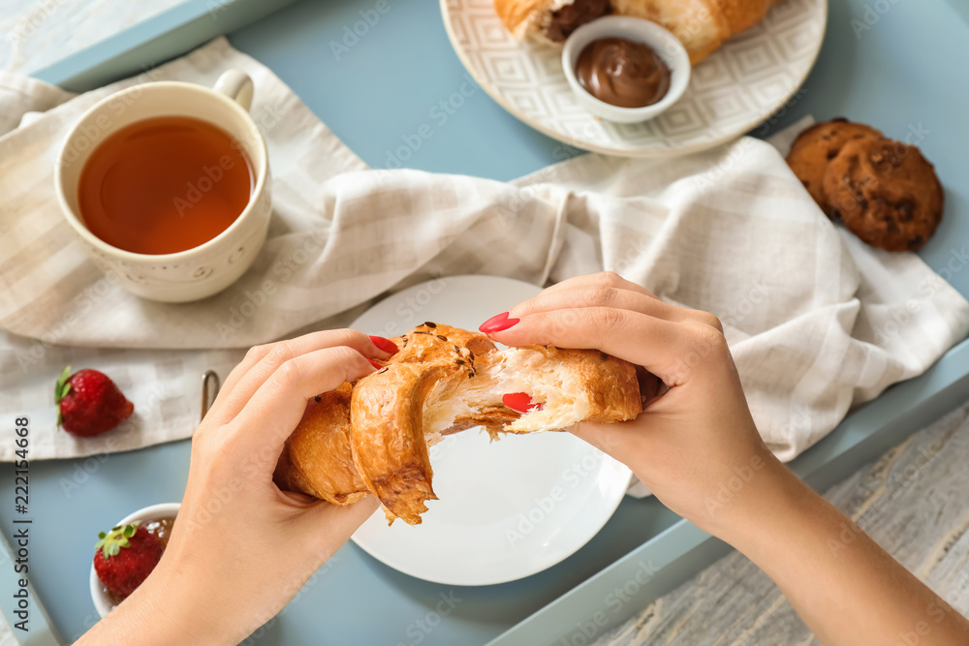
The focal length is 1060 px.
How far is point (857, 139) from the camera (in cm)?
57.4
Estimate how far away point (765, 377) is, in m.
0.536
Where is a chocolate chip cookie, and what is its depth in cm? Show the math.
Pixel: (884, 193)
Edges: (834, 157), (934, 230)
Apparent size = √((934 − 834)² + (230 − 157)²) = 124 px
Actual size ≈ 6.7 cm
Distance from the camera = focal length × actual size / apparent size = 1060 × 6.7 / 124 = 57.3 cm
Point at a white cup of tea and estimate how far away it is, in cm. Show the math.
Pixel: (169, 186)
Edges: (165, 300), (172, 81)
Apparent size = √((172 − 165)² + (300 − 81)²) = 219 px
Actual size ≈ 10.6 cm
Distance from the camera = focal length × actual size / apparent size = 1060 × 10.6 / 219 = 51.3 cm
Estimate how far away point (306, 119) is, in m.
0.581
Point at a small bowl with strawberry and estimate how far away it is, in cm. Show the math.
Pixel: (129, 554)
Edges: (94, 606), (167, 503)
Apparent size = √((167 − 94)² + (606 − 503)²) = 126 px
Actual size ≈ 5.6 cm
Distance from the camera = focal length × actual size / apparent size = 1060 × 5.6 / 126 = 47.1 cm
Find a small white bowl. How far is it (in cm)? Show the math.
Pixel: (639, 36)
Edges: (562, 51), (689, 75)
Apparent size = √((689 − 562)² + (75 − 51)²) = 129 px
Actual size ≈ 7.1 cm
Distance from the camera = focal length × actual size / apparent size = 1060 × 7.1 / 129 = 58.3 cm
